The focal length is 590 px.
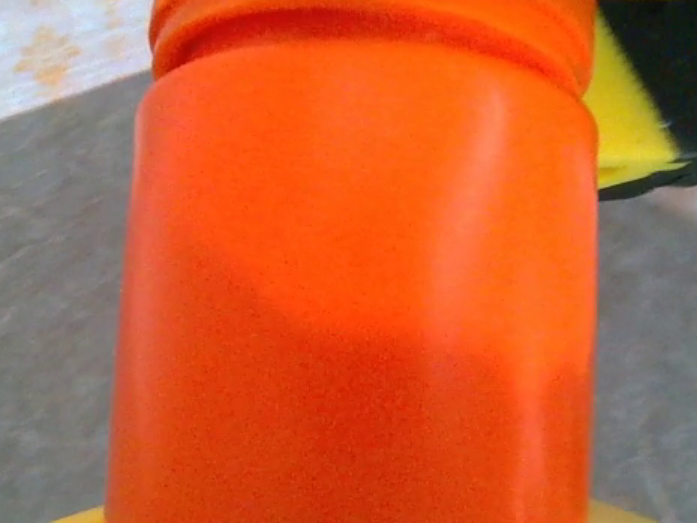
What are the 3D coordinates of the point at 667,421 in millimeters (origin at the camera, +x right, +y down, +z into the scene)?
(204, 103, 376)

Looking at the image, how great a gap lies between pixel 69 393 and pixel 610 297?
387mm

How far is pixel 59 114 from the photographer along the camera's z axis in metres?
0.512

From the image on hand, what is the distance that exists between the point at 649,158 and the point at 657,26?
0.022 m

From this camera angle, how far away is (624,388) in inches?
15.38

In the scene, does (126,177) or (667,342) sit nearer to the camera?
(667,342)

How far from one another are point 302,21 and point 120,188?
0.436 m

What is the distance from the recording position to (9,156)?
1.498ft

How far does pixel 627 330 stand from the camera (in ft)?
1.425

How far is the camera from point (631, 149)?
10.3 cm

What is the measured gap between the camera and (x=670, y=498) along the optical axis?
0.333 m

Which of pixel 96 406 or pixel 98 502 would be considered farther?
pixel 96 406

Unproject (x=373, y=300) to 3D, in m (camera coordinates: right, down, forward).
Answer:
(0.002, 0.003, 0.050)

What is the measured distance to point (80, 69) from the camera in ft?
1.766

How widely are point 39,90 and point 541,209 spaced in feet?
1.841

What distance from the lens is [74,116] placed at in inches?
20.25

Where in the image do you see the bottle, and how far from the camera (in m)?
(351, 355), 0.050 m

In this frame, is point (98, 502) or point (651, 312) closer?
point (98, 502)
